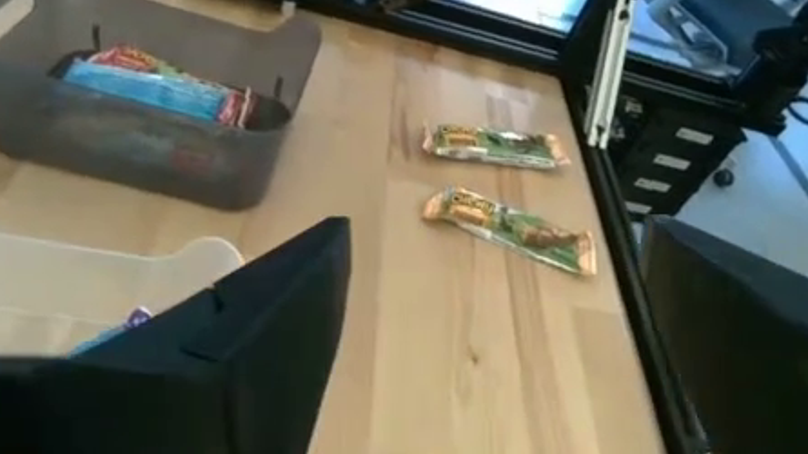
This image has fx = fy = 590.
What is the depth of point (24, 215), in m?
0.35
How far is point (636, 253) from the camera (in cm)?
48.0
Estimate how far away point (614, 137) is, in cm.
72.8
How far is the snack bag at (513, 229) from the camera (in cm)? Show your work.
Physical size ≈ 13.6 cm
Edges: (430, 200), (594, 258)
Size in pixels = sqrt((594 - 430)^2 + (258 - 200)^2) = 174 px
Depth = focal length * physical size / size in pixels = 590 * 13.6 / 174 = 46.1 cm
